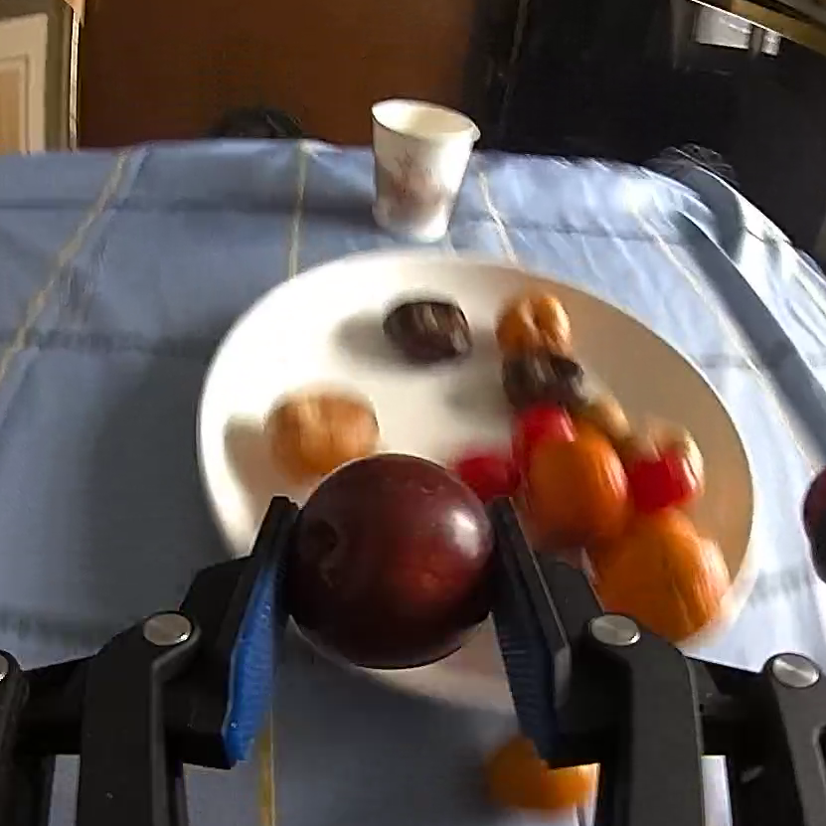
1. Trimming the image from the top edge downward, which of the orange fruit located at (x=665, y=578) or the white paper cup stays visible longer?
the orange fruit
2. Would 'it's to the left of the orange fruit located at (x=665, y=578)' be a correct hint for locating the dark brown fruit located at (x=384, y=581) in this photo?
yes
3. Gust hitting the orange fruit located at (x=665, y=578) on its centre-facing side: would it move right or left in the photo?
right
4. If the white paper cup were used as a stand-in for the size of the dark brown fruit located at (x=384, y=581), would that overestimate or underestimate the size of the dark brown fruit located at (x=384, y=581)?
overestimate
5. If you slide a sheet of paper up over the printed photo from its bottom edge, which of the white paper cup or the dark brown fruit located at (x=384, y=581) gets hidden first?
the dark brown fruit
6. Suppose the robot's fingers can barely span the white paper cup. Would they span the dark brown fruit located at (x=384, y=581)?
yes
